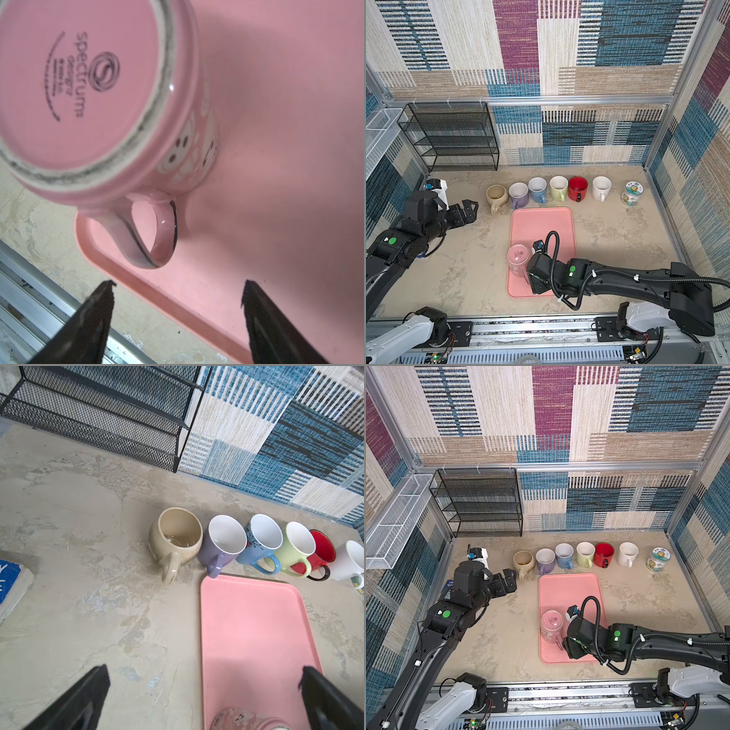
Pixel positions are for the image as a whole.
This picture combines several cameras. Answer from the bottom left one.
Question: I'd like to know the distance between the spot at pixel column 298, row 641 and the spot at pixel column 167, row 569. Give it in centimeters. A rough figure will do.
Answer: 33 cm

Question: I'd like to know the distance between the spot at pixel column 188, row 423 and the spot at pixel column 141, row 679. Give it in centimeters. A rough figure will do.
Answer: 52 cm

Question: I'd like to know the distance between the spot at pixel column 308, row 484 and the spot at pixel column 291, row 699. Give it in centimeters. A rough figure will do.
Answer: 56 cm

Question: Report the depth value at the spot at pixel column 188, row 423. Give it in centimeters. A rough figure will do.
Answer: 50 cm

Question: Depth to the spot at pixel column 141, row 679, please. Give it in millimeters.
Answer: 329 mm

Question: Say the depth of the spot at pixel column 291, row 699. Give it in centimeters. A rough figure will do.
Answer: 37 cm

